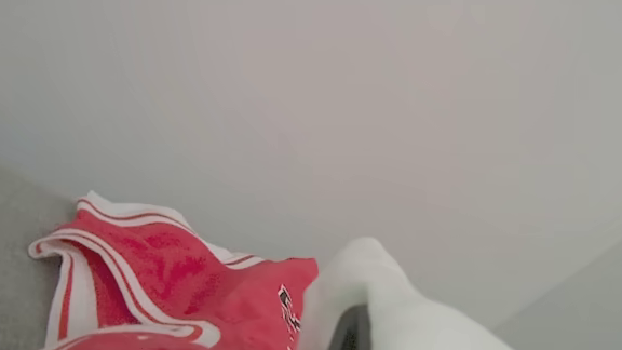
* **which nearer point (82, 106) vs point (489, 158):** Point (82, 106)
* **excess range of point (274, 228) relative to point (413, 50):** 8.6 centimeters
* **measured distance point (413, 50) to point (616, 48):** 20.1 centimeters
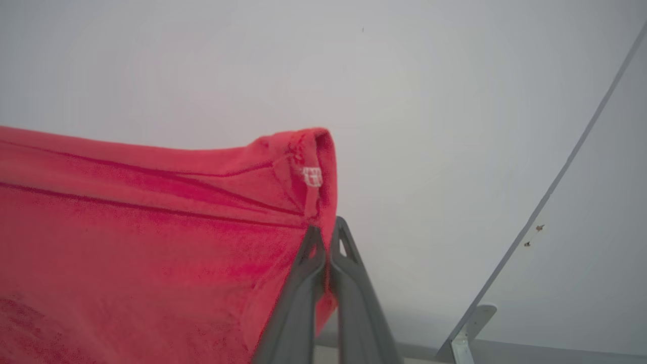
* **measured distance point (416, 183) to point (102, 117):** 38.6 centimeters
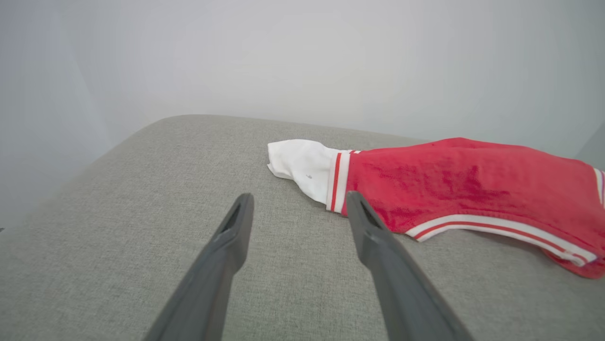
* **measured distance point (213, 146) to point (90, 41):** 49.4 centimeters
